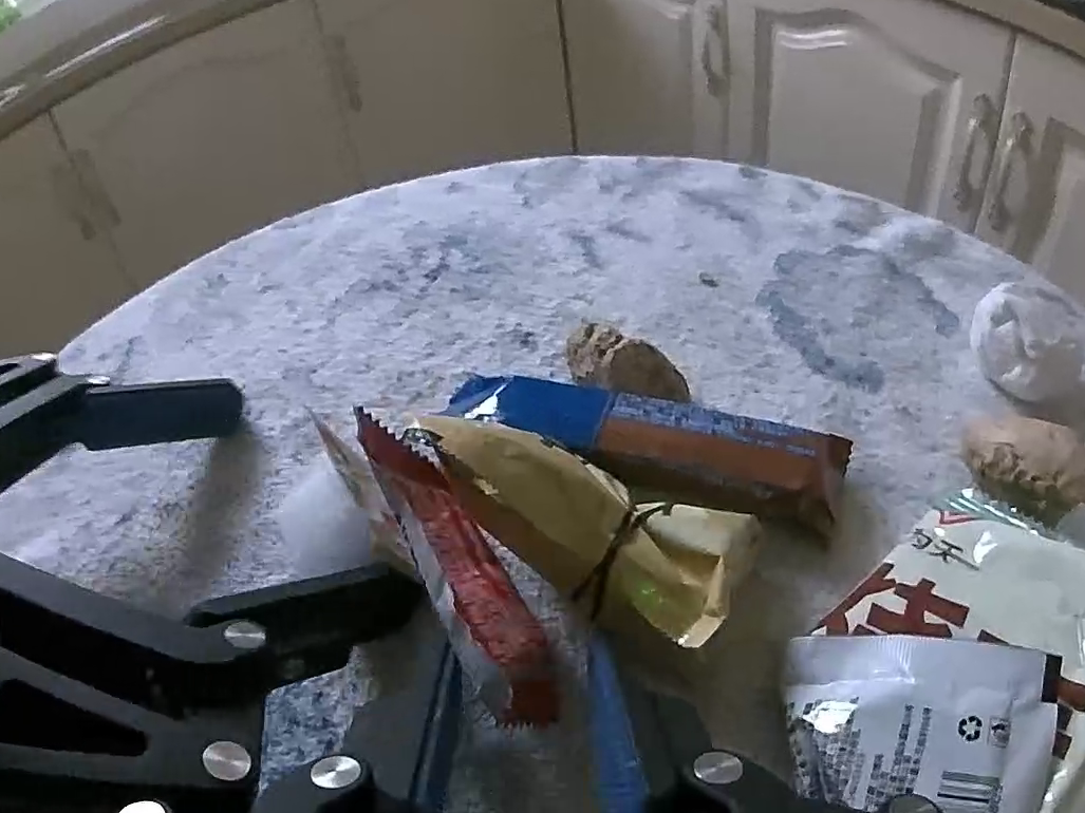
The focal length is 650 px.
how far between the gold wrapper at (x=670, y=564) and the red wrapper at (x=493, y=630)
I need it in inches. It comes to 1.4 in.
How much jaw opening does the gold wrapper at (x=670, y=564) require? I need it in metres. 0.024 m or so.
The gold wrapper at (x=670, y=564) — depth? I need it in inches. Maybe 4.7 in.
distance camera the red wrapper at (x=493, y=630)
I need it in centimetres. About 10.7 cm.
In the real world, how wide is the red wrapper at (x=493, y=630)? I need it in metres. Something like 0.014 m.
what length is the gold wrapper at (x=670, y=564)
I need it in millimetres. Best guess, 57 mm.
